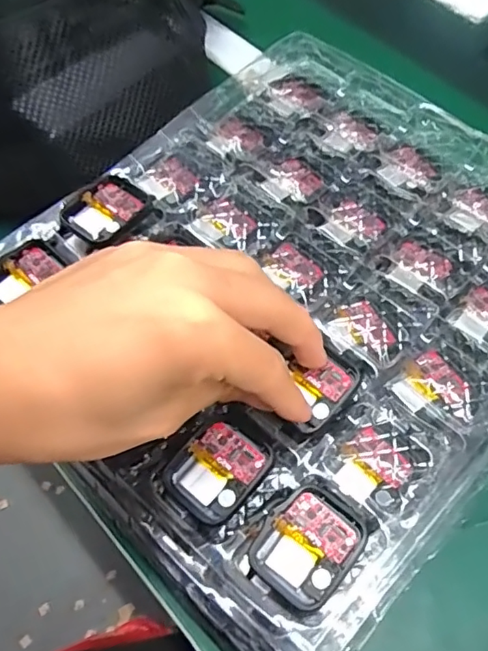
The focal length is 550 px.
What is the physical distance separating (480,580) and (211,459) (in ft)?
0.535

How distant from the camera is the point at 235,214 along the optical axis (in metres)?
0.320

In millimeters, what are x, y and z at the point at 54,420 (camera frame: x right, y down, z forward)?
(-60, 33, 187)

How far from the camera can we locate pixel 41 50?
0.403 m

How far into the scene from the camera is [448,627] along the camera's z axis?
257mm

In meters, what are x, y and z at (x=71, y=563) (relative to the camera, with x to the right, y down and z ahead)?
(-0.284, 0.419, 0.949)

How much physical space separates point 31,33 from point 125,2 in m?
0.071

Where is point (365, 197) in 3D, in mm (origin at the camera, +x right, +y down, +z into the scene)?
(75, -72, 320)

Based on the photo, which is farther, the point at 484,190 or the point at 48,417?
the point at 484,190

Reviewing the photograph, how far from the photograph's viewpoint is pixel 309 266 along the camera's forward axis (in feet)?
0.988

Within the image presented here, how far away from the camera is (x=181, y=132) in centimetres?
35.1

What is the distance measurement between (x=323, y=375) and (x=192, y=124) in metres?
0.186

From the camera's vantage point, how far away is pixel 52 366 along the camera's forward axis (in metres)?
0.184

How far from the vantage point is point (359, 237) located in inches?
12.10

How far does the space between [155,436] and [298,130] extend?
22.7 cm

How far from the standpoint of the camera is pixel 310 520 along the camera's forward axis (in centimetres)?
22.1

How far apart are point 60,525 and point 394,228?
0.893m

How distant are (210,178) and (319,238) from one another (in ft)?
0.246

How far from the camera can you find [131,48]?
0.423 m
